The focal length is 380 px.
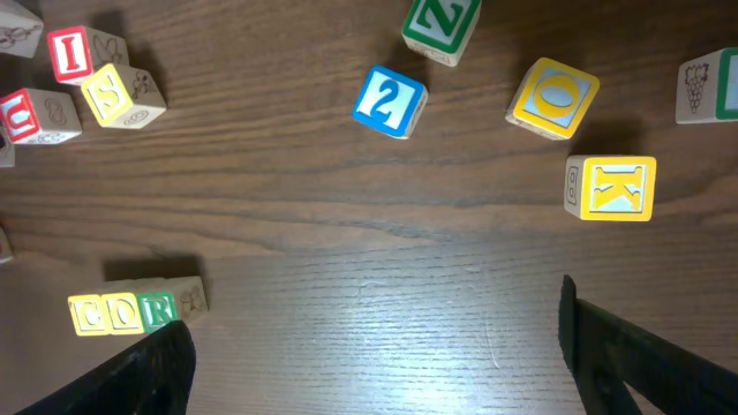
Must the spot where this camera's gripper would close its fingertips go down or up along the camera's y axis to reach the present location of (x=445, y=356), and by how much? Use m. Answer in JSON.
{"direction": "down", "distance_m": 0.062}

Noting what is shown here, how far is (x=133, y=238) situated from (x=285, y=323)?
0.13m

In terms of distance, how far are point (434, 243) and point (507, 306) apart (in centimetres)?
5.8

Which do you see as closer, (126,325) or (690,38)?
(690,38)

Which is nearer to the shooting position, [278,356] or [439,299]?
[439,299]

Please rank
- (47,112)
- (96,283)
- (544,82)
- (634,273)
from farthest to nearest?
(96,283), (47,112), (634,273), (544,82)

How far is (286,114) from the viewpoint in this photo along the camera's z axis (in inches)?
9.36

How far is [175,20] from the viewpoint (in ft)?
0.81

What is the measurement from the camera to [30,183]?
0.30 m

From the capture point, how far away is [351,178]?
23.4 centimetres

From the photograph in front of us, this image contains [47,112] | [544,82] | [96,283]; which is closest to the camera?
[544,82]

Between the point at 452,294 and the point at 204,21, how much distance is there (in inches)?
9.28

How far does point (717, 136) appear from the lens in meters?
0.19

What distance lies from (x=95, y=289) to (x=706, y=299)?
0.39m

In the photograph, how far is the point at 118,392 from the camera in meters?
0.07

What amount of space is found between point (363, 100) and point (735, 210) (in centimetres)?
19.9

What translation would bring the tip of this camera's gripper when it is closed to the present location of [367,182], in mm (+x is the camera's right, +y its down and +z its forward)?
(1, -49, 138)

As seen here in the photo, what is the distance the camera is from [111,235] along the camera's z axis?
11.22 inches

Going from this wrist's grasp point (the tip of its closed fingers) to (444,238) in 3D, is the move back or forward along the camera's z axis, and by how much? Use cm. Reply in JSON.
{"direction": "forward", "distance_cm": 13.2}

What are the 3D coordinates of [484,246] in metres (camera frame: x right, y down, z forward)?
(0.071, 0.024, 0.222)

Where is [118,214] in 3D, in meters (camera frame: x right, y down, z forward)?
(-0.187, 0.007, 0.280)

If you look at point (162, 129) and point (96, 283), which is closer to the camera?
point (162, 129)

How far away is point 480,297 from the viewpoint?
22.7 cm

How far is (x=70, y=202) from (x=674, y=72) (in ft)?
1.33

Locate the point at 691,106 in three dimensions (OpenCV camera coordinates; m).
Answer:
(0.155, -0.047, 0.176)

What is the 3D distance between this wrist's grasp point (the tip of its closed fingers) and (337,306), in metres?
0.16

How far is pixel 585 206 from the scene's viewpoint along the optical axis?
178 mm
